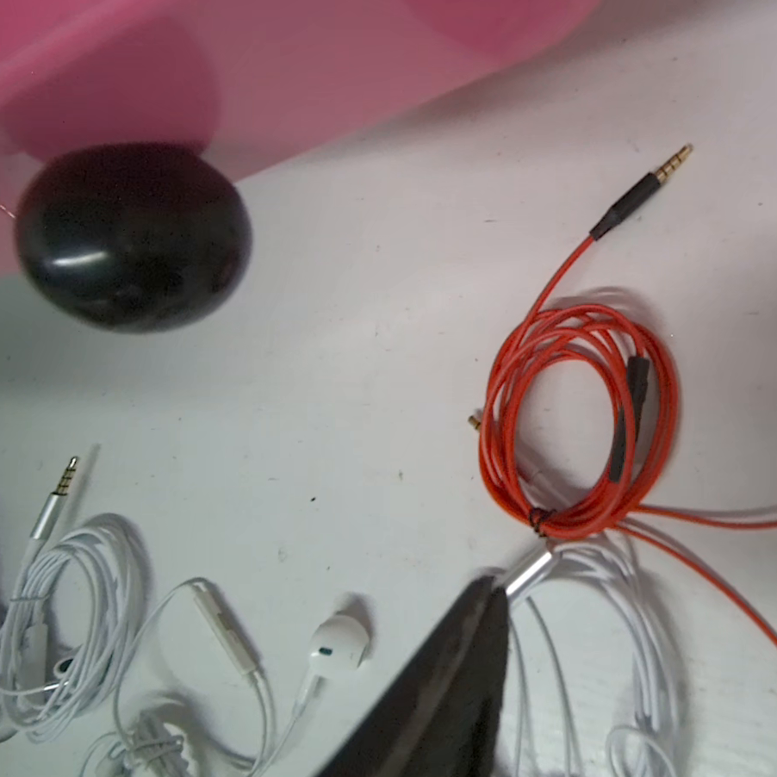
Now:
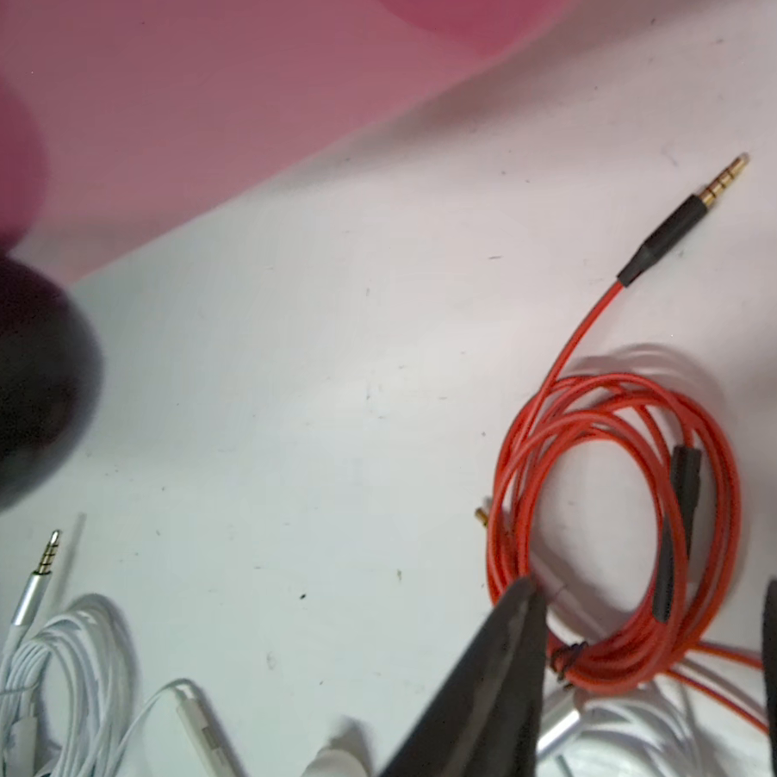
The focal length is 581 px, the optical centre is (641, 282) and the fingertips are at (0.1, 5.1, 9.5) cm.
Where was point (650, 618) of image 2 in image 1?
[605, 485]
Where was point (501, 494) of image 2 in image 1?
[491, 404]
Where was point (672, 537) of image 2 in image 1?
[625, 427]
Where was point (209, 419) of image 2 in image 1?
[227, 358]
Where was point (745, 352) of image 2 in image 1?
[684, 291]
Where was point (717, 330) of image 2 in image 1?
[663, 275]
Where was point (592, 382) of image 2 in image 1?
[566, 313]
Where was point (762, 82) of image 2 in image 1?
[705, 91]
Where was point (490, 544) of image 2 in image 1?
[482, 444]
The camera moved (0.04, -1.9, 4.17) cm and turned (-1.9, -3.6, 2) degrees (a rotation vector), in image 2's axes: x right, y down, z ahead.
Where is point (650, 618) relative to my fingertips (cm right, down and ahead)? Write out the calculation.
Match in image 1: (605, 485)
Lens distortion: small
Corrected for the turn = (605, 485) rotated by (1.9, 3.6, -2) degrees = (648, 464)
Disparity in y = 464 - 618 = -154 px
Pixels from centre = 464 - 282 = 182 px
Depth = (focal length × move down - pixels from centre × move ahead) / disparity = (581 × (-1.9) - 182 × 4.17) / (-154) = (-1103.9 - 758.94) / (-154) = -1862.84 / (-154) = 12.1 cm
Right of the camera ≈ 0.2 cm
Down from the camera ≈ 6.5 cm
From the fingertips = (right, down, depth) - fingertips = (0.2, 6.5, 12.1) - (0.1, 5.1, 9.5) = (0.1, 1.4, 2.6) cm
Would closing now pinch that exact spot? no
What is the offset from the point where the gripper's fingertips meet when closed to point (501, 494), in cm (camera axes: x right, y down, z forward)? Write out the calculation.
Match in image 1: (491, 404)
Lens distortion: small
Corrected for the turn = (491, 404) rotated by (1.9, 3.6, -2) degrees = (534, 387)
Disparity in y = 387 - 494 = -107 px
Pixels from centre = 387 - 282 = 105 px
Depth = (focal length × move down - pixels from centre × move ahead) / disparity = (581 × (-1.9) - 105 × 4.17) / (-107) = (-1103.9 - 437.85) / (-107) = -1541.75 / (-107) = 14.4 cm
Right of the camera ≈ -3.5 cm
Down from the camera ≈ 4.9 cm
From the fingertips = (right, down, depth) - fingertips = (-3.5, 4.9, 14.4) - (0.1, 5.1, 9.5) = (-3.6, -0.2, 4.9) cm
Would closing now pinch that exact spot? no
